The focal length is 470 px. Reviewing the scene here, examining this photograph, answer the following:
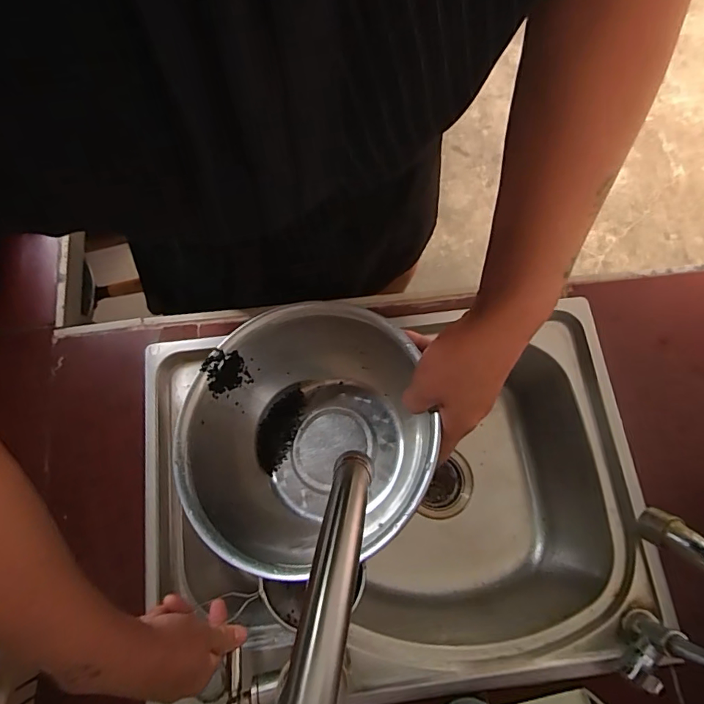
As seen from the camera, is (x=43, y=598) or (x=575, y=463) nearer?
(x=43, y=598)

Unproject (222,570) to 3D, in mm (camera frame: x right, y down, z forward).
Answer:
(-175, 295, 637)

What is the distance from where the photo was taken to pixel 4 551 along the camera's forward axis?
275mm

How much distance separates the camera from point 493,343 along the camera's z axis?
31.0 centimetres

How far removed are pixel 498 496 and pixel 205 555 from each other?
1.439ft

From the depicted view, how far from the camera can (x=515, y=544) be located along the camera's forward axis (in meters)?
0.708

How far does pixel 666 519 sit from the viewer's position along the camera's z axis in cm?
31.3

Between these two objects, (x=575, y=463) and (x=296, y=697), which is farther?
(x=575, y=463)

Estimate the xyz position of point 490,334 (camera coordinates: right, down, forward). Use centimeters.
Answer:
(9.2, -1.2, 31.0)

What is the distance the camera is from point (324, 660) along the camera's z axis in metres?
0.189

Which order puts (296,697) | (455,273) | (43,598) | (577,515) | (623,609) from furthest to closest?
(455,273) > (577,515) > (623,609) > (43,598) > (296,697)

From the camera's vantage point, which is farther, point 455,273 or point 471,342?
point 455,273

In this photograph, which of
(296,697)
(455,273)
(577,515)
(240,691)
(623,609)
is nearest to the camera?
(296,697)

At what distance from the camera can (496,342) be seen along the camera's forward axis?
1.017 feet

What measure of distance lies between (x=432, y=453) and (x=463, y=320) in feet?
0.343

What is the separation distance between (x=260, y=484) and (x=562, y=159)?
371 mm

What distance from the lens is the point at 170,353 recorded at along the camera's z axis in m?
0.590

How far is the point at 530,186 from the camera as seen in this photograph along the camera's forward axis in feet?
0.979

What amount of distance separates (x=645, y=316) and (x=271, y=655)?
64.3 cm

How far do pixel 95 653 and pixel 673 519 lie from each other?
1.318 ft

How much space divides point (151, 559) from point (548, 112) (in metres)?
0.564

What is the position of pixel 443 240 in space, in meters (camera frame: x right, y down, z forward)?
(0.280, -0.340, 1.441)

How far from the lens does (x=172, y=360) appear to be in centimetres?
60.0
